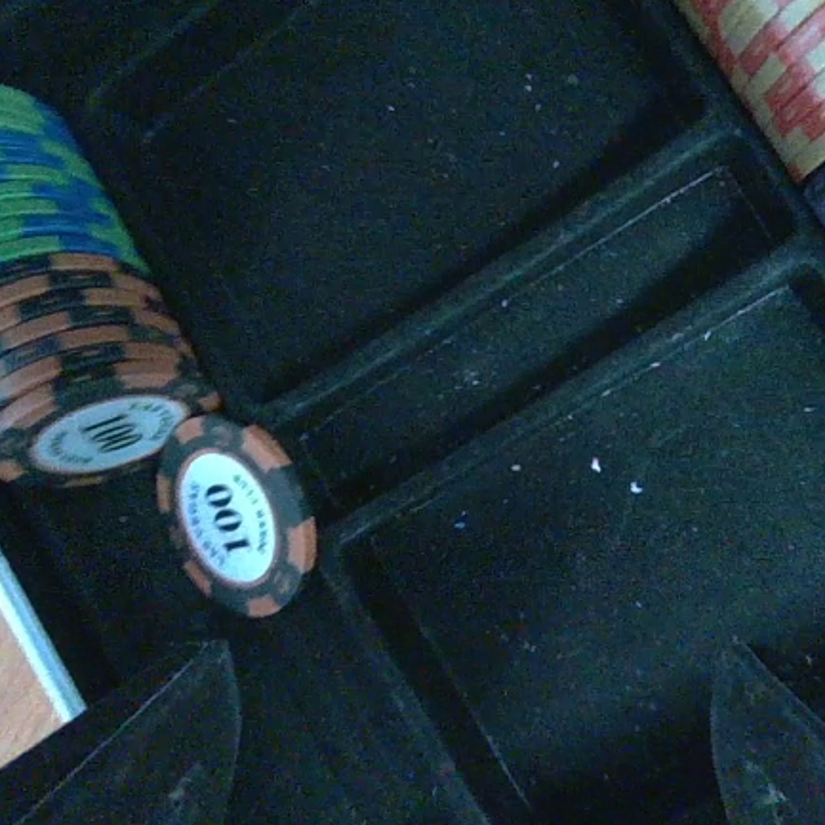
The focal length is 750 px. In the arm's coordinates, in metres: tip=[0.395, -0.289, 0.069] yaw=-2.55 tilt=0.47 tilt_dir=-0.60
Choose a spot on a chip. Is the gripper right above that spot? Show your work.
Chip: at (231, 498)
Spot straight below the gripper: (524, 597)
Error right in the image ≈ -0.054 m
Error up in the image ≈ 0.020 m
Image right, in the arm's axes = (cos(yaw), sin(yaw)) = (cos(-2.55), sin(-2.55)) = (-0.830, -0.558)
Image up, in the arm's axes = (-sin(yaw), cos(yaw)) = (0.558, -0.830)
Move = error right × image right + error up × image up = -0.054 × (-0.830, -0.558) + 0.020 × (0.558, -0.830) = (0.056, 0.014) m
Target = tip + move = (0.395, -0.289) + (0.056, 0.014) = (0.451, -0.275) m
Length of the move = √(0.056² + 0.014²) = 0.058 m
Lined up (within 0.02 m)? 0.058 ≥ 0.02, so no
